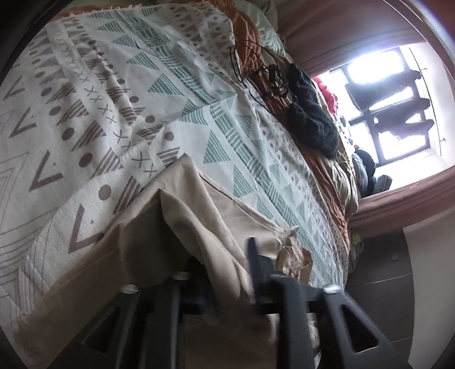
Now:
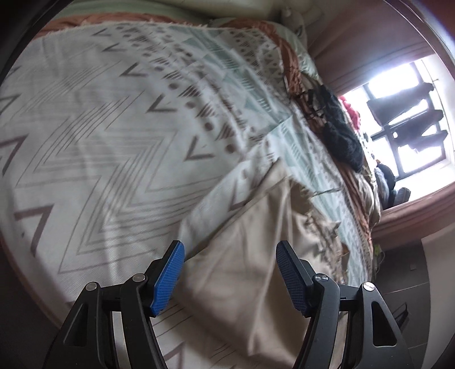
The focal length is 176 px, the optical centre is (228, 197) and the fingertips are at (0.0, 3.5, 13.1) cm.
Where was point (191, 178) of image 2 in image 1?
[32, 213]
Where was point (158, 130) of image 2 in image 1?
[13, 157]
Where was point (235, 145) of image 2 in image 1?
[95, 151]
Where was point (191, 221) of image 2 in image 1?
[26, 269]
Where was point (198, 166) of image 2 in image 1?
[41, 195]
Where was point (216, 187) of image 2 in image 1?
[47, 224]
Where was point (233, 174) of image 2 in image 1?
[78, 199]
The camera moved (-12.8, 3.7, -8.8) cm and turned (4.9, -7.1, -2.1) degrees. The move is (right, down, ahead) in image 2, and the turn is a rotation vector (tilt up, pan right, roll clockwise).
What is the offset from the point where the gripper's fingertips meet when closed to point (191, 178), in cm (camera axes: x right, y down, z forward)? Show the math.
In image 1: (32, 213)
Lens distortion: too large to triangulate
Depth ≈ 18.8 cm
Right of the camera = (x - centre x) * depth / focal length = (191 - 228) * 18.8 / 176 = -4.0 cm
Down from the camera = (y - centre y) * depth / focal length = (178 - 197) * 18.8 / 176 = -2.0 cm
Offset = (right, down, depth) - fingertips = (-4.0, -2.0, 18.8) - (0.0, 3.5, 13.1) = (-4.0, -5.5, 5.7) cm
Would the fingertips close on that exact spot? no
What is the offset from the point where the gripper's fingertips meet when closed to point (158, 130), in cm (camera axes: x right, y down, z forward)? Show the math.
In image 1: (13, 157)
Lens distortion: too large to triangulate
Depth ≈ 18.1 cm
Right of the camera ≈ -8.1 cm
Down from the camera ≈ -7.8 cm
Offset = (right, down, depth) - fingertips = (-8.1, -7.8, 18.1) - (0.0, 3.5, 13.1) = (-8.1, -11.3, 5.0) cm
Would the fingertips close on that exact spot? no
